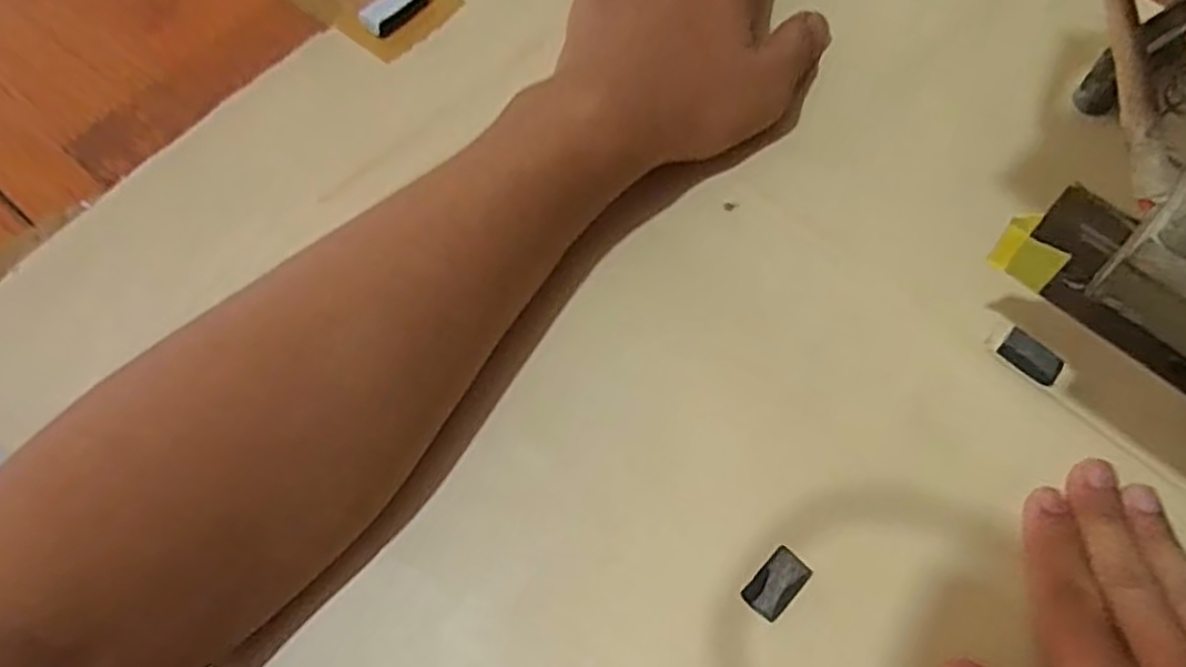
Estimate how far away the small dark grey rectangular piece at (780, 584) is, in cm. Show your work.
Edge pixels: (799, 557), (753, 611)
Physical span ≈ 2.4 cm
Span in the image = √((799 - 753)² + (611 - 557)²) = 71 px
Focal length ≈ 800 px
Distance = focal length × physical span / span in the image = 800 × 2.4 / 71 = 27.0 cm
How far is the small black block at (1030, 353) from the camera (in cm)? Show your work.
Edge pixels: (1002, 338), (1058, 377)
Physical span ≈ 2.6 cm
Span in the image = √((1058 - 1002)² + (377 - 338)²) = 68 px
Distance = focal length × physical span / span in the image = 800 × 2.6 / 68 = 30.6 cm
